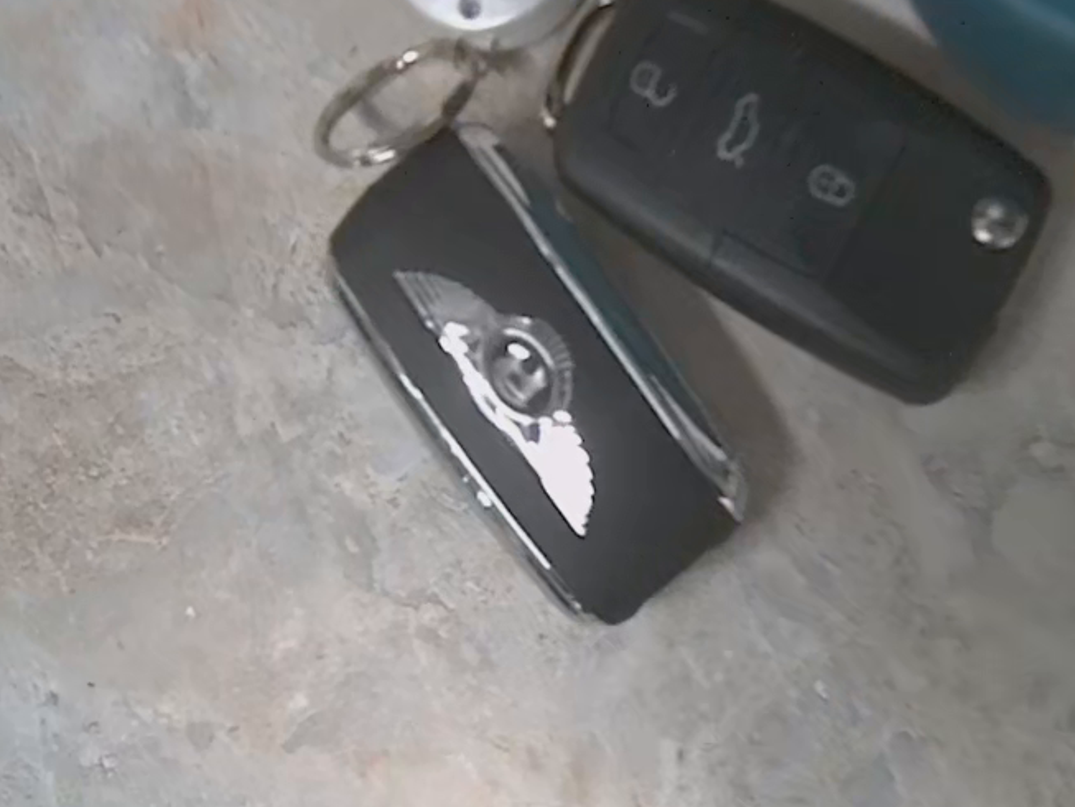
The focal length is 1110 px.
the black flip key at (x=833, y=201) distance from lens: 14.5 cm
